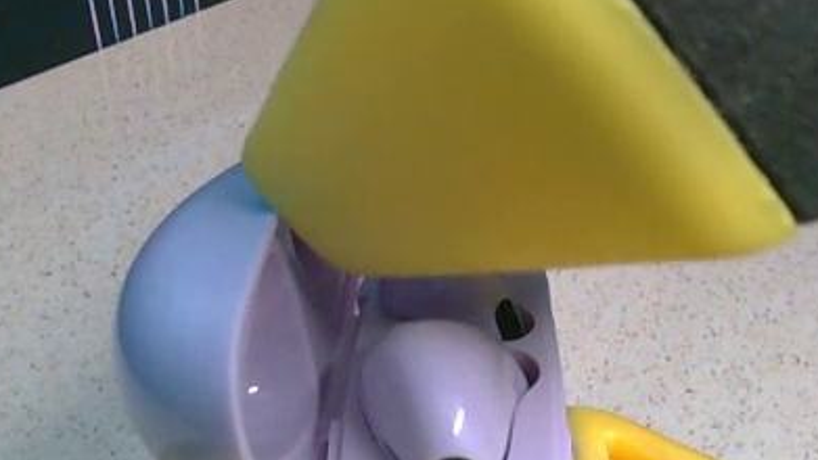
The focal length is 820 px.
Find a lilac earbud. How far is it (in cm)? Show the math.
Position in the image: (442, 385)
Opposite edges: (357, 386), (510, 432)
Span in pixels = √((510 - 357)² + (432 - 386)²) = 160 px
Real span ≈ 1.3 cm
Depth = focal length · real span / span in pixels = 820 · 1.3 / 160 = 6.7 cm
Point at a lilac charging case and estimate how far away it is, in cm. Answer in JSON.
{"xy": [243, 337], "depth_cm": 5.7}
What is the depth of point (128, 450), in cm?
36.8
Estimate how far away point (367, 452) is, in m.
0.06
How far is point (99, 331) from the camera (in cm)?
42.9
